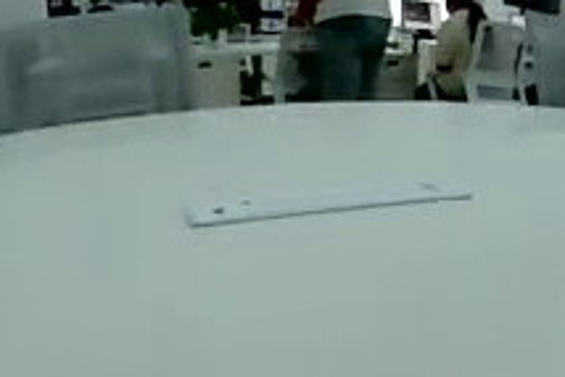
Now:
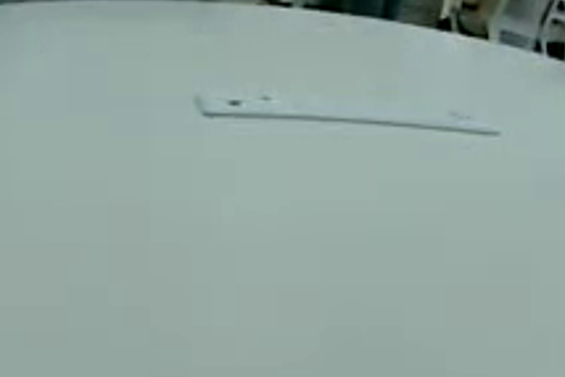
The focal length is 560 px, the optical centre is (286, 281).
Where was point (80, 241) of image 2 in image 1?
[96, 357]
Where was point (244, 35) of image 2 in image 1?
[222, 143]
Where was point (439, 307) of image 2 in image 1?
[433, 370]
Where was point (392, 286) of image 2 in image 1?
[387, 358]
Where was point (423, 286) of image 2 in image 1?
[417, 353]
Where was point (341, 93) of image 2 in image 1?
[325, 182]
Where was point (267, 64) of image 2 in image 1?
[252, 164]
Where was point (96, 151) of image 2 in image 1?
[100, 272]
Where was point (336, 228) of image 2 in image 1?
[330, 313]
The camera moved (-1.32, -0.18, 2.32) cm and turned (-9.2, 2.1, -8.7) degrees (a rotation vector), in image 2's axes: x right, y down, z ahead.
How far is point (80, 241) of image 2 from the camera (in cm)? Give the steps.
In image 1: (96, 357)
Lens distortion: too large to triangulate
Estimated depth ≈ 27.4 cm
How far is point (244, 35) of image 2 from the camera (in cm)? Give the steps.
In image 1: (222, 143)
Lens distortion: too large to triangulate
Estimated depth ≈ 71.8 cm
